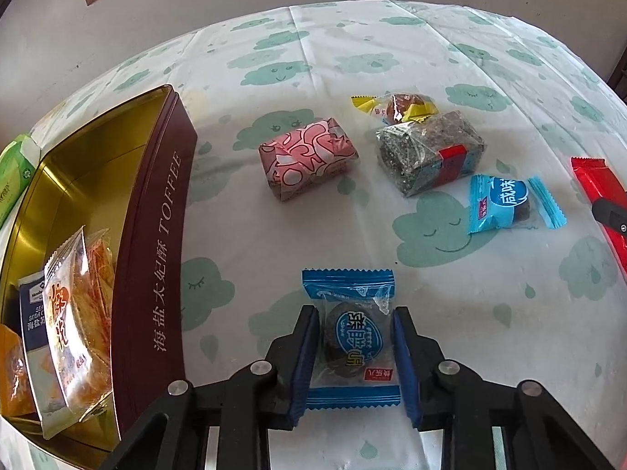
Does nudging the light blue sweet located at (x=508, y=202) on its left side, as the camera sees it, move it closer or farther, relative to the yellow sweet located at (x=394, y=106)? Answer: farther
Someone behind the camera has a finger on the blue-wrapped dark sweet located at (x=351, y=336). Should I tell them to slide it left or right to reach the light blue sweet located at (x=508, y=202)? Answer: right
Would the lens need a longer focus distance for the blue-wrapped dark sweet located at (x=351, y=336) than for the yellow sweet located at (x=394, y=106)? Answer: no
